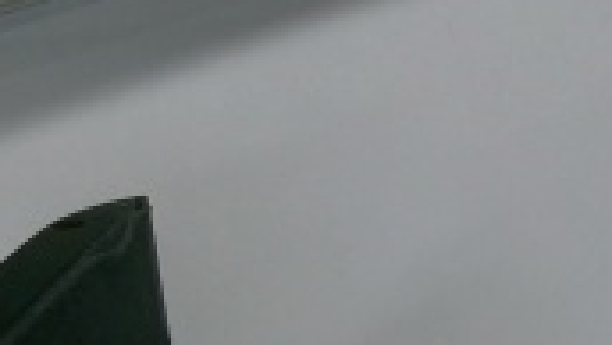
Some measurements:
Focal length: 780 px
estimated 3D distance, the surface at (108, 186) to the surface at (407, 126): 3.5 inches
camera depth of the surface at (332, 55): 10.2 inches
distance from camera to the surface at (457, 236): 8.6 inches
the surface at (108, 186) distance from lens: 8.8 inches
